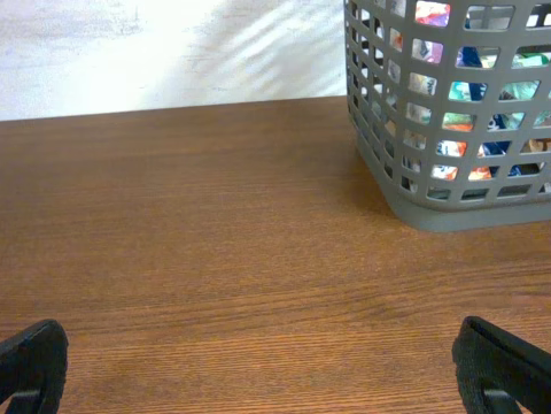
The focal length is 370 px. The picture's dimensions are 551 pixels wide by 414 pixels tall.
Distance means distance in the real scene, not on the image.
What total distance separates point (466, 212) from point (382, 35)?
0.170 m

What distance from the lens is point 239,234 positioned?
35.9 cm

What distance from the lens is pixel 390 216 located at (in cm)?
36.9

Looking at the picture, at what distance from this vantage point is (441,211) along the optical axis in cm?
32.9

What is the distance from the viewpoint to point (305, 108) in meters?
0.577

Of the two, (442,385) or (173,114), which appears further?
(173,114)

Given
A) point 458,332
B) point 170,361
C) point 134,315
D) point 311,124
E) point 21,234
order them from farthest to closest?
point 311,124, point 21,234, point 134,315, point 170,361, point 458,332

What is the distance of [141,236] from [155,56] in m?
0.324

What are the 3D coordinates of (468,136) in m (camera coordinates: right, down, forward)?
(0.139, -0.051, 0.266)

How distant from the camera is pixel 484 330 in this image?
0.263 feet

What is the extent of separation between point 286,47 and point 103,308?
1.455 ft

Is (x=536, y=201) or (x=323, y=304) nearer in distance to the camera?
(x=323, y=304)

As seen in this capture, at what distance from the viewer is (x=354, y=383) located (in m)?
0.242

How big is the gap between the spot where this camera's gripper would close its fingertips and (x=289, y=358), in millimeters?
178

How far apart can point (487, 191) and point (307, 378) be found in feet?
0.698

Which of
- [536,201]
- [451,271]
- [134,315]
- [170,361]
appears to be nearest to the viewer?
[170,361]

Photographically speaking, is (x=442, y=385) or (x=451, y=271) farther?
(x=451, y=271)

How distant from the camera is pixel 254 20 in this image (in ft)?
1.756

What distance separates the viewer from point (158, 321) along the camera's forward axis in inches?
11.24

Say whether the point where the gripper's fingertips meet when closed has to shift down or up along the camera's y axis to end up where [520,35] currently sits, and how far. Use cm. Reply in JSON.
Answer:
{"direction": "up", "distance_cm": 13.5}

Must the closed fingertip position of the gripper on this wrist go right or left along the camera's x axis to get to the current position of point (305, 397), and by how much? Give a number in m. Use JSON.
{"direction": "right", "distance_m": 0.021}

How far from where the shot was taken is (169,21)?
1.737 feet

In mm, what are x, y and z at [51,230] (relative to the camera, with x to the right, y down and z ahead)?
(-228, 24, 375)

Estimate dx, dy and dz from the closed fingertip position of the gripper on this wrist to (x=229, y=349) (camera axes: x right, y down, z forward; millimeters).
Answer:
(-32, 67, 169)

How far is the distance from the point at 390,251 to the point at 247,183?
17.7 cm

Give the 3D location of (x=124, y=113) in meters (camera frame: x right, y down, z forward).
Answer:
(-0.243, -0.150, 0.597)

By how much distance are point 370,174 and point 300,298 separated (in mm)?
194
